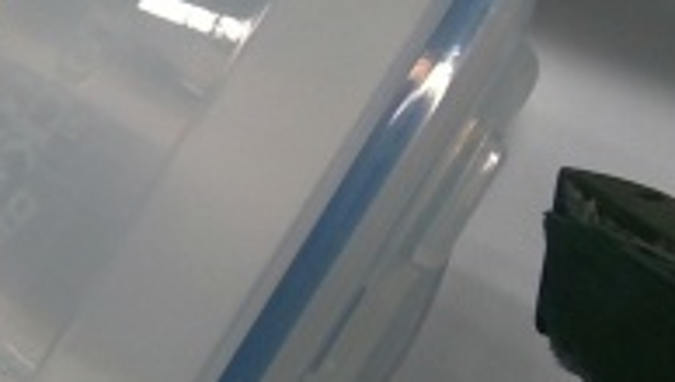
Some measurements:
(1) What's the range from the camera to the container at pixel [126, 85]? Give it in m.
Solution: approximately 0.104 m
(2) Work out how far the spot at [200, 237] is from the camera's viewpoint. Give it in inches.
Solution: approximately 3.8 in
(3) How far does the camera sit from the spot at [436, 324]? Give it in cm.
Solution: approximately 15.4 cm
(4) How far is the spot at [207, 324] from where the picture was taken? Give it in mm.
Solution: approximately 94 mm
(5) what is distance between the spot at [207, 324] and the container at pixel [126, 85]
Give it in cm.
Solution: approximately 3.6 cm
